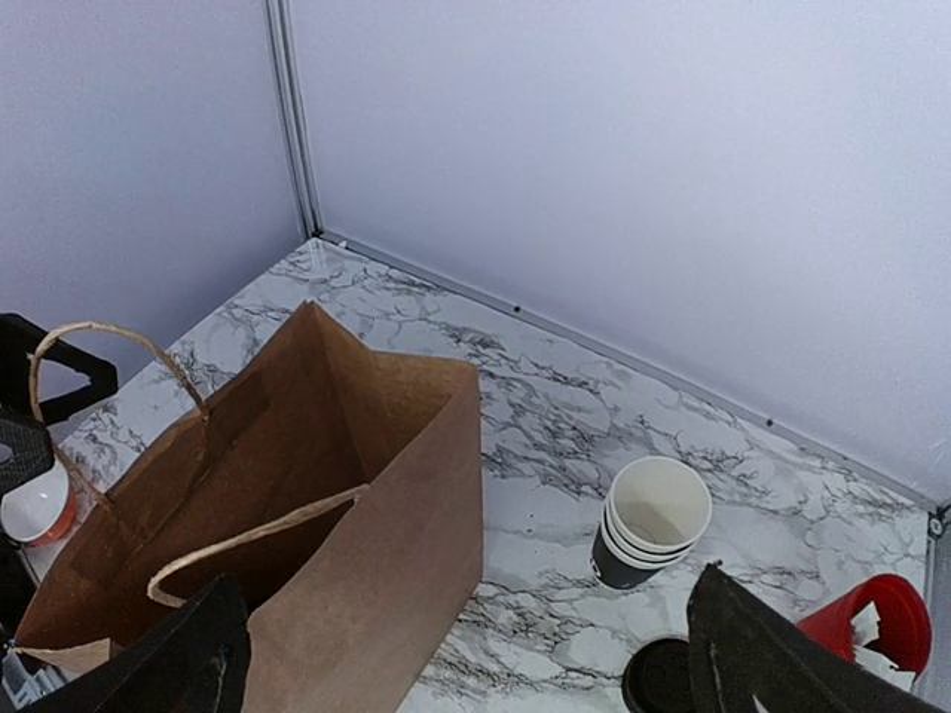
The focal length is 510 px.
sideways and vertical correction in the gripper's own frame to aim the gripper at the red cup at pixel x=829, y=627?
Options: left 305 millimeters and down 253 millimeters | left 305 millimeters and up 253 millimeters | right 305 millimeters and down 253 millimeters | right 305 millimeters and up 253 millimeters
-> right 305 millimeters and down 253 millimeters
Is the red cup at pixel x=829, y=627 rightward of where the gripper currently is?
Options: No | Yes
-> Yes
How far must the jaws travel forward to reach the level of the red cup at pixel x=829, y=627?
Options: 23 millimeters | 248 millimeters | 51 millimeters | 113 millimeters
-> 113 millimeters
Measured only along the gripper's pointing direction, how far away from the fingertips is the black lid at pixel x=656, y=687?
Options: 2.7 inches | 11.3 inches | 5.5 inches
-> 5.5 inches
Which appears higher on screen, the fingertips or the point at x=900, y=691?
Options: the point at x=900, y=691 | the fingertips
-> the fingertips
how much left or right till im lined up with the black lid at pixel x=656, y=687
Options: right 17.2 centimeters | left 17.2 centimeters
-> right 17.2 centimeters
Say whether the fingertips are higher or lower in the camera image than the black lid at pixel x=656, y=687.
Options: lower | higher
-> higher
